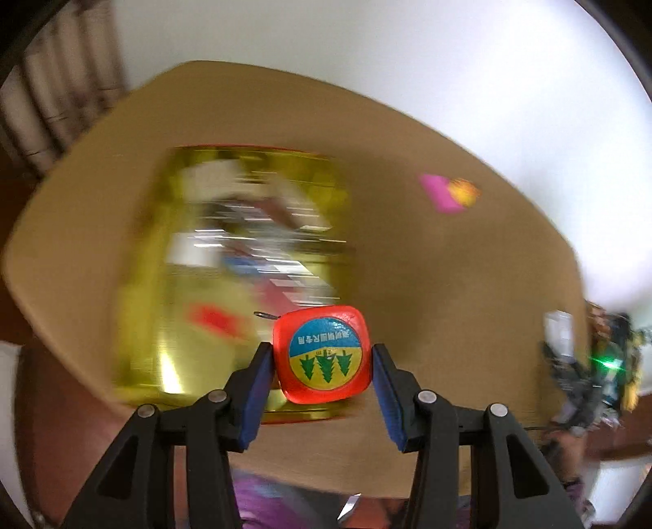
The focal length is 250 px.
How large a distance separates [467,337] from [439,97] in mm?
433

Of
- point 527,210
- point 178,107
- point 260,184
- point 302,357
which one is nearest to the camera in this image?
point 302,357

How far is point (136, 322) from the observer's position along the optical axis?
0.20 m

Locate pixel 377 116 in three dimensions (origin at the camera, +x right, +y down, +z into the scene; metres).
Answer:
(0.096, -0.300, 0.382)

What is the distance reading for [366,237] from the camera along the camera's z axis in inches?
11.39

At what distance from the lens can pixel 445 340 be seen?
270 mm

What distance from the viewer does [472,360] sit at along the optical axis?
270 mm

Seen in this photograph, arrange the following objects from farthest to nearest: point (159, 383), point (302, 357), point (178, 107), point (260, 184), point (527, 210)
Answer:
point (527, 210) → point (178, 107) → point (260, 184) → point (159, 383) → point (302, 357)

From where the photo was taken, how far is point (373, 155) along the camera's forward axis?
0.34 metres

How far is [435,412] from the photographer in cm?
6.7

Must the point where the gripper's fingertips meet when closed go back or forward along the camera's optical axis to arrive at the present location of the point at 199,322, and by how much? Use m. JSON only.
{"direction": "forward", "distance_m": 0.088}

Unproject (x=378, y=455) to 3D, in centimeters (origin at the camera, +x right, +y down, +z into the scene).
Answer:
(5.7, 18.4, 21.5)

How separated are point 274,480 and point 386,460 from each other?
11.9 centimetres

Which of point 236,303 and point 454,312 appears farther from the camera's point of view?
point 454,312

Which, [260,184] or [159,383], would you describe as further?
[260,184]

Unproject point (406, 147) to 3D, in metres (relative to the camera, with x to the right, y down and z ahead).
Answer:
(0.139, -0.226, 0.367)

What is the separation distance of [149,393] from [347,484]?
0.22 meters

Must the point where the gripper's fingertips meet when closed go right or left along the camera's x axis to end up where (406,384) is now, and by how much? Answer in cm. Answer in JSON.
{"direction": "right", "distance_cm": 3.1}

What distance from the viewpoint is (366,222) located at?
296 millimetres

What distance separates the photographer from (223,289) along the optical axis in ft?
0.76

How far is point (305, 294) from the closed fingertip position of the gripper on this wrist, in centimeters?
10.8

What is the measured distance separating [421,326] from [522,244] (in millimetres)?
310

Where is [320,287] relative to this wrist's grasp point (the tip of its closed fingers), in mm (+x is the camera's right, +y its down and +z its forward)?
(-4, -28, 109)

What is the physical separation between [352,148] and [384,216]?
0.12 metres

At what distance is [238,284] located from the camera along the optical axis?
23.4cm

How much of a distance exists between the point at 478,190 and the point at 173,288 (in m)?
0.49

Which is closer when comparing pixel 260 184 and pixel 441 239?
pixel 260 184
